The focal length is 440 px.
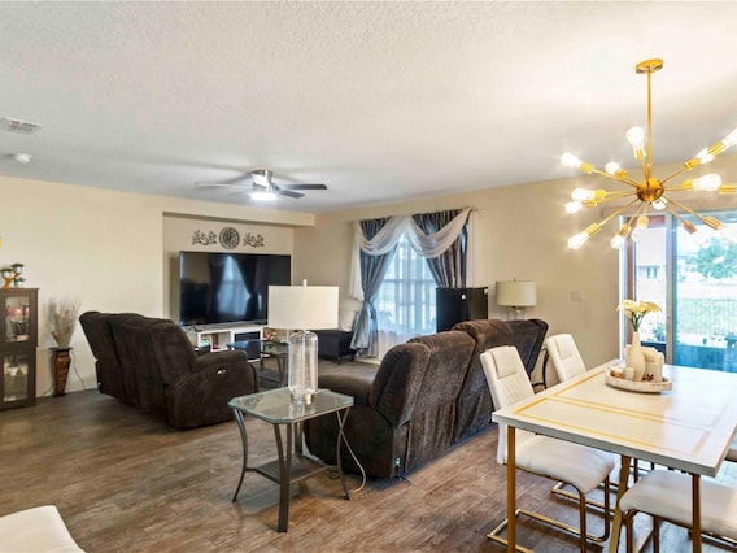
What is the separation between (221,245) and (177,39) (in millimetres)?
5410

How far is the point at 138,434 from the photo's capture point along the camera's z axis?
3898mm

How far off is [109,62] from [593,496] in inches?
150

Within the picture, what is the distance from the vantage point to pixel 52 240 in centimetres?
518

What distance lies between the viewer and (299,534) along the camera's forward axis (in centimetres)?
238

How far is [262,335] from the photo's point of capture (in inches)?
274

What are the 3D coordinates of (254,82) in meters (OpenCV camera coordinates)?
(-0.66, -1.12, 2.54)

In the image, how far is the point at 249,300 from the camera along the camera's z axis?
709cm

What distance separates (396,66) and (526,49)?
2.16 ft

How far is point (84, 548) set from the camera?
2270 millimetres

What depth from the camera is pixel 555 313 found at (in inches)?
199

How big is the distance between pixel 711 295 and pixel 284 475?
4.21 m

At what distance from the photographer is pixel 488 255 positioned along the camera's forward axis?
18.5 feet

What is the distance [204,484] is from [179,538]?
1.95 feet

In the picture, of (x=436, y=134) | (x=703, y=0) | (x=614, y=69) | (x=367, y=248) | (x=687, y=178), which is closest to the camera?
(x=703, y=0)

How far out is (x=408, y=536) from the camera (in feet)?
7.72

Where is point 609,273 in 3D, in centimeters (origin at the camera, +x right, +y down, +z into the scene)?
(256, -3, 463)

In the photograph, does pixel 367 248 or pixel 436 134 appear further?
pixel 367 248

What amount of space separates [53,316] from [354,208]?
433 centimetres

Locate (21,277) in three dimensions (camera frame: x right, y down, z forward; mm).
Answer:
(-3903, 7, 4959)

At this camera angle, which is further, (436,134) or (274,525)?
(436,134)

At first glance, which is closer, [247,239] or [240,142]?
[240,142]

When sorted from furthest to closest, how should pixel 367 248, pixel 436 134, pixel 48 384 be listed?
pixel 367 248, pixel 48 384, pixel 436 134
